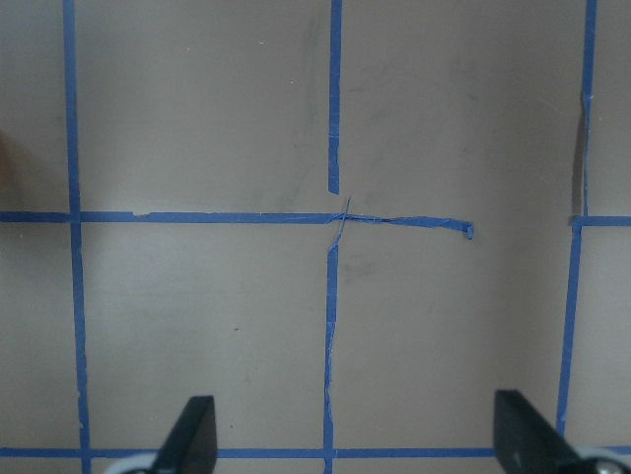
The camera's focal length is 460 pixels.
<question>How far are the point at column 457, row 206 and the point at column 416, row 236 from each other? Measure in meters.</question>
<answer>0.049 meters</answer>
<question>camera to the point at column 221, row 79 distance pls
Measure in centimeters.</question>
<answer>42.2 centimeters</answer>
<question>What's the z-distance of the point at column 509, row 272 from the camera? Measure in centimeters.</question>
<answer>45.0 centimeters</answer>
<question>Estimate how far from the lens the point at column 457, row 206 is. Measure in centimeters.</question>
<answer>44.1 centimeters</answer>
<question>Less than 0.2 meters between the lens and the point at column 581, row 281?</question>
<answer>no</answer>
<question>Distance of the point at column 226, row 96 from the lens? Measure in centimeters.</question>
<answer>42.4 centimeters</answer>
